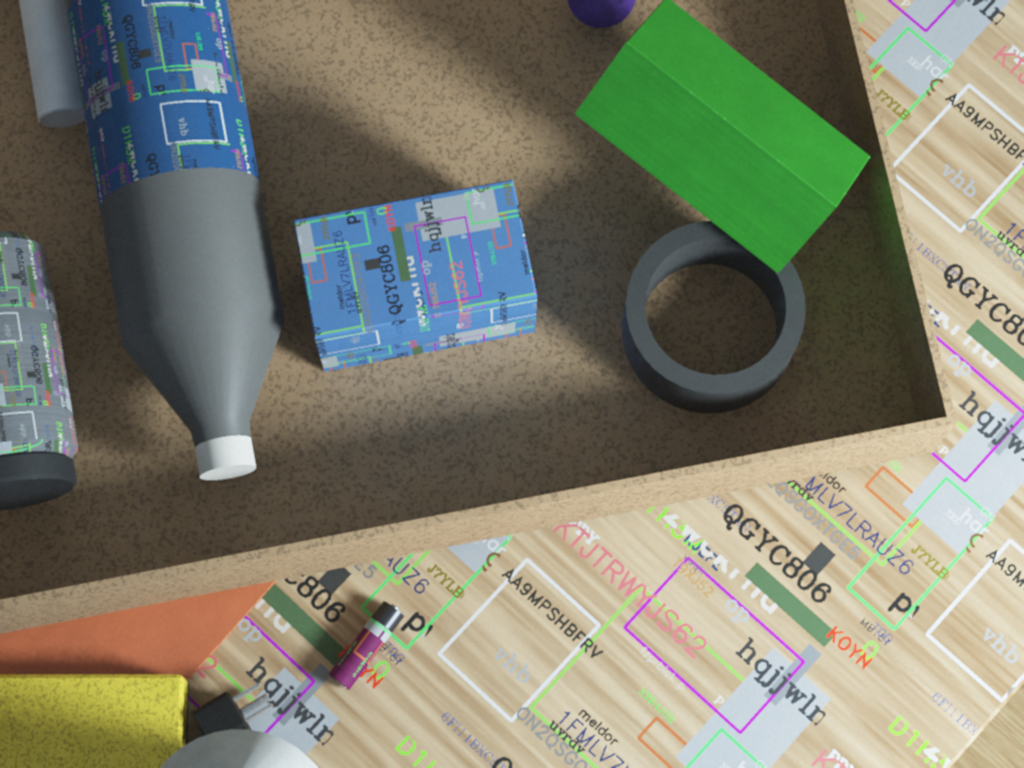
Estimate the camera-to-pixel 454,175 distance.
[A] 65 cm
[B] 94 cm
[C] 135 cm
[C] 135 cm
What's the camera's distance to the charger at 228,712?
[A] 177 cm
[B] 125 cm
[B] 125 cm
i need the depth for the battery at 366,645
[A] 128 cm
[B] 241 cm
[A] 128 cm
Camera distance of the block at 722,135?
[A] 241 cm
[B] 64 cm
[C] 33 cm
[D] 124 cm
[D] 124 cm
